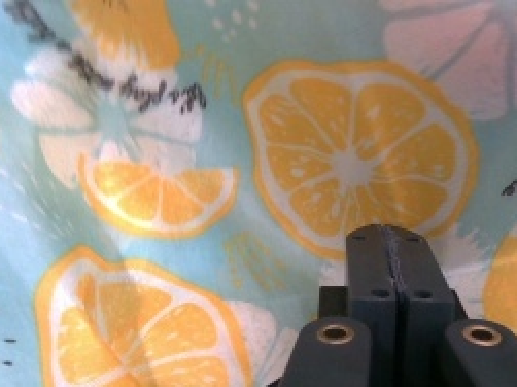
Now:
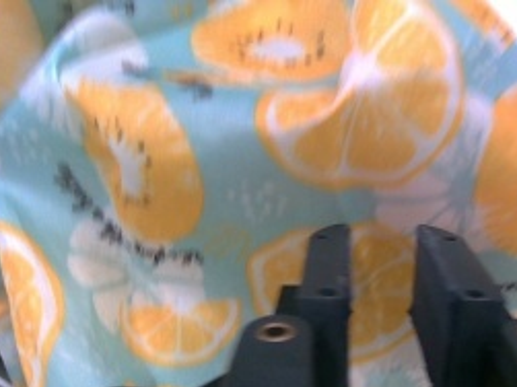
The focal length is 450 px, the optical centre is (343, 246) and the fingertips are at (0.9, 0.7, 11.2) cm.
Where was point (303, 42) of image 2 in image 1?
out of view
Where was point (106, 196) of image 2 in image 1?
[73, 27]
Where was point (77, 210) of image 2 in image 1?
[34, 41]
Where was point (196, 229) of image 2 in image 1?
[180, 63]
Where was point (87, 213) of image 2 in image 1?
[48, 43]
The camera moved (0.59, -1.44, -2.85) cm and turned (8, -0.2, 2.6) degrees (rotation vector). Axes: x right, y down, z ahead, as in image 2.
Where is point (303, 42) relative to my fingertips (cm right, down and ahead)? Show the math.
Same point in image 1: out of view, so can't triangulate
Depth ≈ 12.4 cm
Right of the camera = (x - centre x) × depth / focal length = (303 - 343) × 12.4 / 450 = -1.1 cm
Down from the camera = (y - centre y) × depth / focal length = (42 - 246) × 12.4 / 450 = -5.6 cm
Offset = (right, down, depth) - fingertips = (-1.1, -5.6, 12.4) - (0.9, 0.7, 11.2) = (-2.0, -6.3, 1.2) cm
Is that point where the fingertips would close? no
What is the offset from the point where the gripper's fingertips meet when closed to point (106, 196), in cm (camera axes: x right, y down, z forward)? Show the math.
Same point in image 1: (73, 27)
Lens distortion: small
Corrected for the turn = (73, 27) rotated by (-8, 0.2, -2.6) degrees = (82, 112)
Shift in y = 112 - 196 = -84 px
Pixels from centre = 112 - 246 = -134 px
Depth = (focal length × move down - pixels from centre × move ahead) / shift = (450 × (-1.44) - (-134) × (-2.85)) / (-84) = (-648 - 381.9) / (-84) = -1029.9 / (-84) = 12.3 cm
Right of the camera = (x - centre x) × depth / focal length = (106 - 343) × 12.3 / 450 = -6.5 cm
Down from the camera = (y - centre y) × depth / focal length = (196 - 246) × 12.3 / 450 = -1.4 cm
Offset = (right, down, depth) - fingertips = (-6.5, -1.4, 12.3) - (0.9, 0.7, 11.2) = (-7.4, -2.1, 1.1) cm
Is that point where the fingertips would close? no
